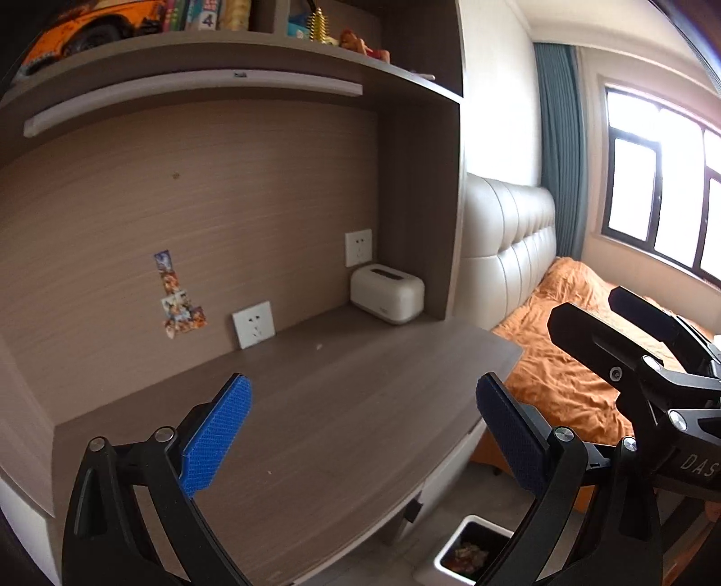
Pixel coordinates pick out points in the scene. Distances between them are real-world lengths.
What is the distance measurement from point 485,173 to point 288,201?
3.049 ft

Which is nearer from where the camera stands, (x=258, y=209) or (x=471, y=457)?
(x=258, y=209)

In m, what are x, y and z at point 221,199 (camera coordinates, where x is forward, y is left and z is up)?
(0.423, 0.247, 0.183)

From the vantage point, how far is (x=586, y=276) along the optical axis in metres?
1.42

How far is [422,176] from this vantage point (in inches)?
22.12

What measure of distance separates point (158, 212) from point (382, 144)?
52.4 cm

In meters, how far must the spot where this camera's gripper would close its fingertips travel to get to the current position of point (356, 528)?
0.25

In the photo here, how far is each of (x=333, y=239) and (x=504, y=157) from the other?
3.909ft

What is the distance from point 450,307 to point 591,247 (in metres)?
2.14

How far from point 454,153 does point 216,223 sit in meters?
0.48

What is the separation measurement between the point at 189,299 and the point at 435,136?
0.59 m

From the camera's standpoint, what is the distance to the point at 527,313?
1.15 meters

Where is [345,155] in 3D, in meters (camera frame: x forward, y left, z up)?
(0.566, 0.036, 0.333)

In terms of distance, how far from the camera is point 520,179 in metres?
1.43

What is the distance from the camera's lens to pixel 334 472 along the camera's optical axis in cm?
31.0

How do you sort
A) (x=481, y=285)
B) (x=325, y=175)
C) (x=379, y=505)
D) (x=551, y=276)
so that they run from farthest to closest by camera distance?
1. (x=551, y=276)
2. (x=481, y=285)
3. (x=325, y=175)
4. (x=379, y=505)

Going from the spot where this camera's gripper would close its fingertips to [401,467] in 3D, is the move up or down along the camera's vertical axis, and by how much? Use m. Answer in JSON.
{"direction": "down", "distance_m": 0.183}

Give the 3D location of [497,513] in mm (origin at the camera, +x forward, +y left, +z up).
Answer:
(788, -560, -868)

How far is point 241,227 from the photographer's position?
1.544ft

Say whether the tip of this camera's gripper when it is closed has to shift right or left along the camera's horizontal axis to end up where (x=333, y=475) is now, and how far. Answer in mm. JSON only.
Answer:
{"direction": "left", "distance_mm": 36}

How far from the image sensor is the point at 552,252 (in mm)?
1663

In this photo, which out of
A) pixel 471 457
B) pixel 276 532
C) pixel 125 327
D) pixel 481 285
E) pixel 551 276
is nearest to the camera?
pixel 276 532

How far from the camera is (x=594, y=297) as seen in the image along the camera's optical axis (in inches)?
49.51

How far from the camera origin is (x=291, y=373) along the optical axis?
489 millimetres

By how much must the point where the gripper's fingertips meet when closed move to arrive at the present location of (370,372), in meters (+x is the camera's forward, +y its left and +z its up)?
(0.363, -0.016, -0.092)

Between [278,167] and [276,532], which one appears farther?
[278,167]

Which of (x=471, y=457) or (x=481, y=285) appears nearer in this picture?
(x=481, y=285)
